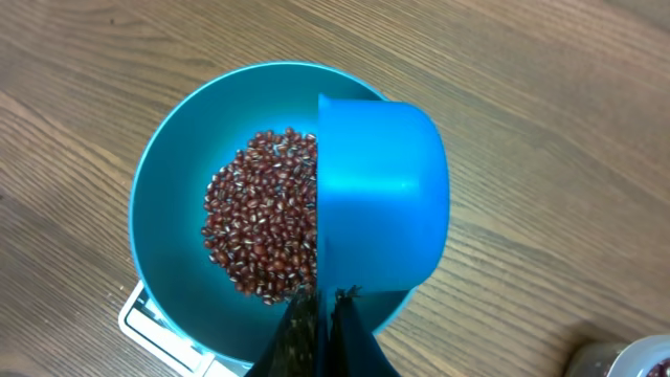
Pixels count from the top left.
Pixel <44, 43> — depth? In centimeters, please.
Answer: 31.3 cm from the camera.
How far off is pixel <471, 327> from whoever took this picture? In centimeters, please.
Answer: 26.8 cm.
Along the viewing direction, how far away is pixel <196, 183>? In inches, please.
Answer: I'd say 9.0 in.
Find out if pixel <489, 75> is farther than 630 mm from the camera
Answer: No
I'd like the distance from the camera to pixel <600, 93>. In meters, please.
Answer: 0.309 m from the camera.
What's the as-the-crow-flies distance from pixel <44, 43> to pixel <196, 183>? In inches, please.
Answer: Roughly 9.3 in.
